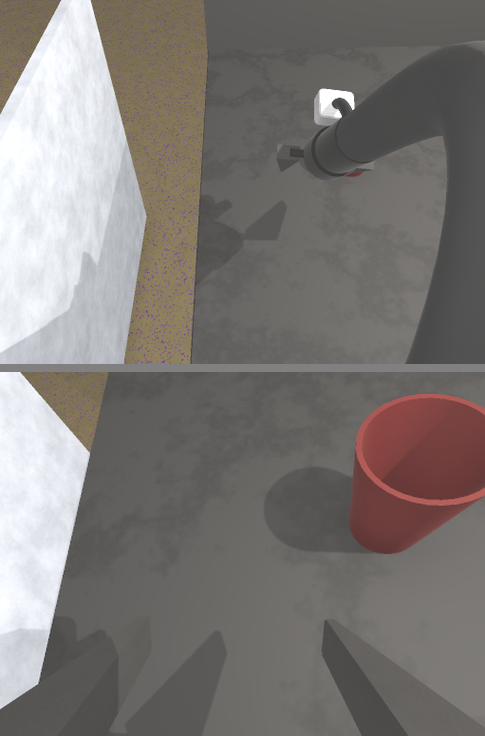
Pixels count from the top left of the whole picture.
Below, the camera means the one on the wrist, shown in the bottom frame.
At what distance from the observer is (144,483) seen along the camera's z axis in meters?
0.27

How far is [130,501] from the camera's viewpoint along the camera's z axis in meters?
0.27

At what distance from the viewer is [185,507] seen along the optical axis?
10.10 inches

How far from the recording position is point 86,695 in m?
0.07

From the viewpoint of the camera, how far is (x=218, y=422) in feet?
0.96

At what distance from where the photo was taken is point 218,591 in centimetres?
22.2

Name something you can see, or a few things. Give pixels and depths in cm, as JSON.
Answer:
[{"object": "cup", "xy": [422, 465], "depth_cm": 19.7}]

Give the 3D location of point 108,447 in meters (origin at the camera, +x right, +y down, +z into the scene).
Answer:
(-0.136, -0.108, 0.300)

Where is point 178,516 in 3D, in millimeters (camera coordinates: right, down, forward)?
(-56, -31, 254)

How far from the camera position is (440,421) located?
17.3cm

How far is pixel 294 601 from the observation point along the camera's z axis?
0.21 m
